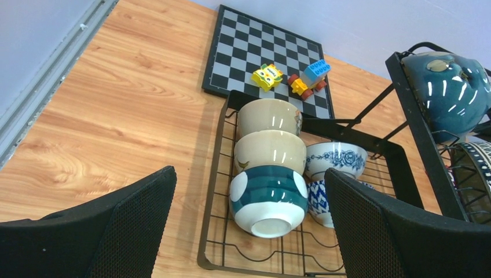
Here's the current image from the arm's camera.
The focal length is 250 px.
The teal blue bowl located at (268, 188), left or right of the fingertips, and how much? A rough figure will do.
right by 22 mm
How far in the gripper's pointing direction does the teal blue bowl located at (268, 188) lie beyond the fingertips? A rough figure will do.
75 mm
